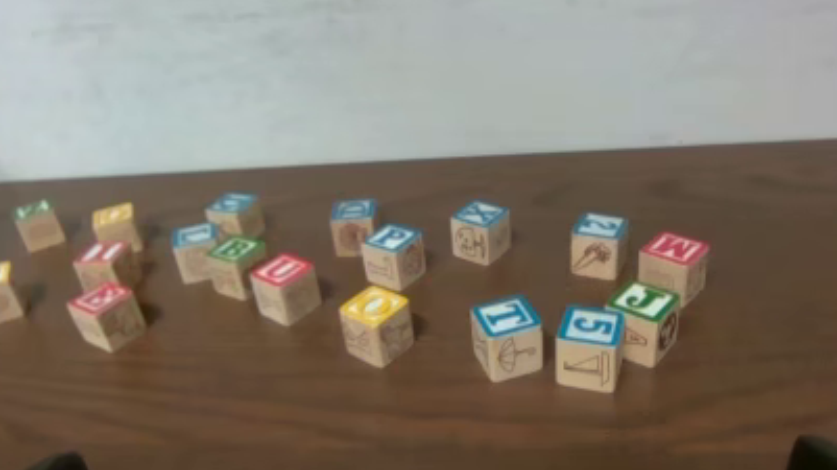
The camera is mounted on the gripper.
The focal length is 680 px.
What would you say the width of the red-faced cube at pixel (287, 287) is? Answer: Approximately 39 mm.
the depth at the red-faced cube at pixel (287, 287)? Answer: Approximately 411 mm.
